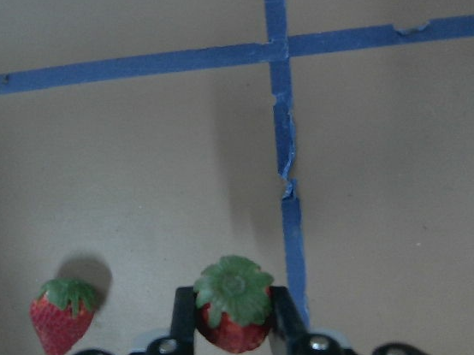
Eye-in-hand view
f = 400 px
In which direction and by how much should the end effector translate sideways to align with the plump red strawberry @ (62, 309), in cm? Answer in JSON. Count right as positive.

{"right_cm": -7.8}

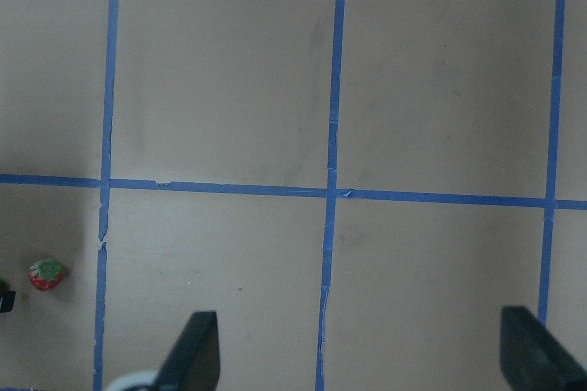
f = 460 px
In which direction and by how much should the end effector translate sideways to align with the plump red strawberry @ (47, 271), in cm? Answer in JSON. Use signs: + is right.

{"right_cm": -30.0}

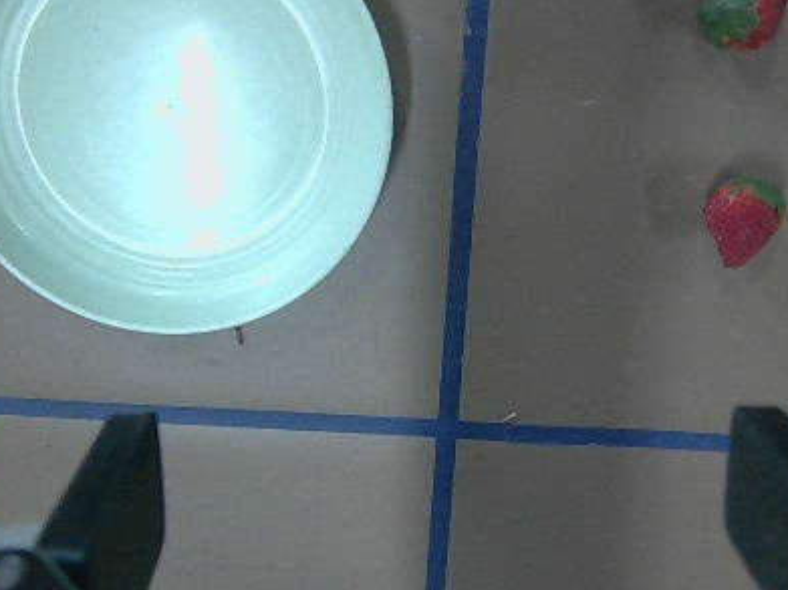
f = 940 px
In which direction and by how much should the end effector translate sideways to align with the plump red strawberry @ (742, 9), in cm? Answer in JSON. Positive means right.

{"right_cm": 12.8}

